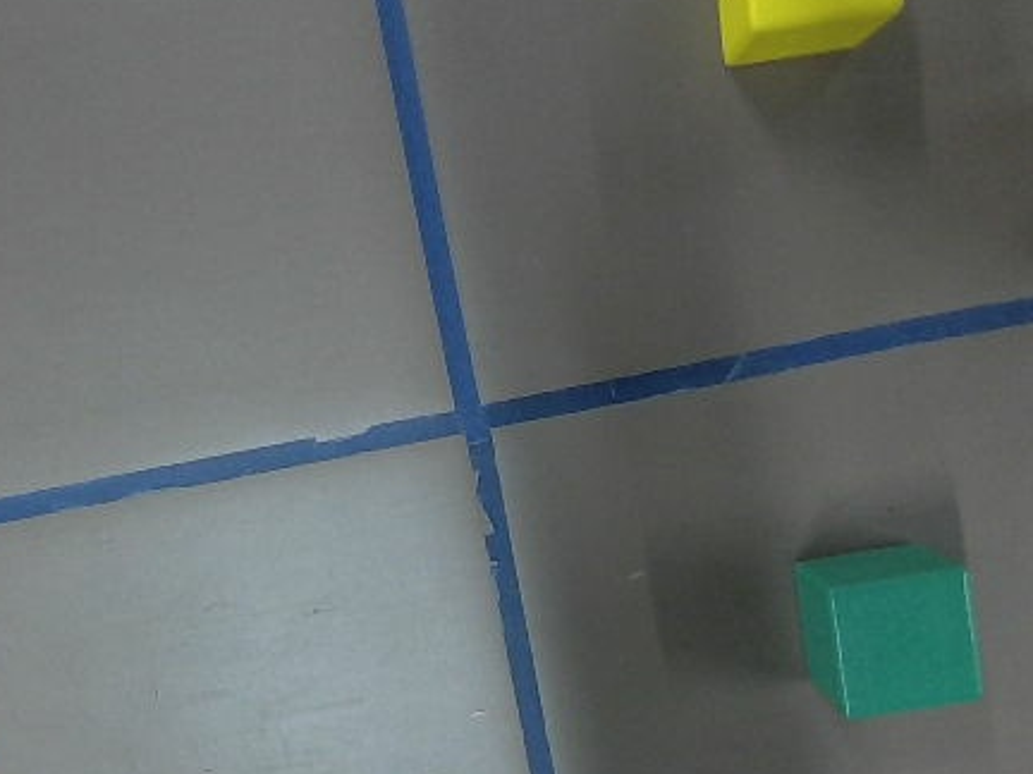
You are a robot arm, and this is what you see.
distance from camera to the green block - 390 mm
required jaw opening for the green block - 60 mm
